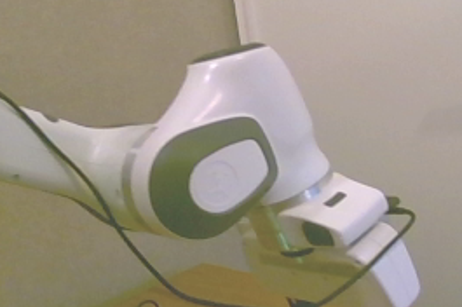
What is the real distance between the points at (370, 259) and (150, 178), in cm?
18.7
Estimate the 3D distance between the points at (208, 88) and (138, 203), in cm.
10.5
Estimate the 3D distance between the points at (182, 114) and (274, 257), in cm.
20.0
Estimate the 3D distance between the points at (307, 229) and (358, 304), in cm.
9.0
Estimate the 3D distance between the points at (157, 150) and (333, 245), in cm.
16.2
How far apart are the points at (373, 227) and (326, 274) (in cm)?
7.1
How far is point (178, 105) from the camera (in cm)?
53.8
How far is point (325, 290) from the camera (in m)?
0.63
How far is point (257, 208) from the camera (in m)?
0.59
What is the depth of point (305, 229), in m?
0.57
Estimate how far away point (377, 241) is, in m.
0.57
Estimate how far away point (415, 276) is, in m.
0.58
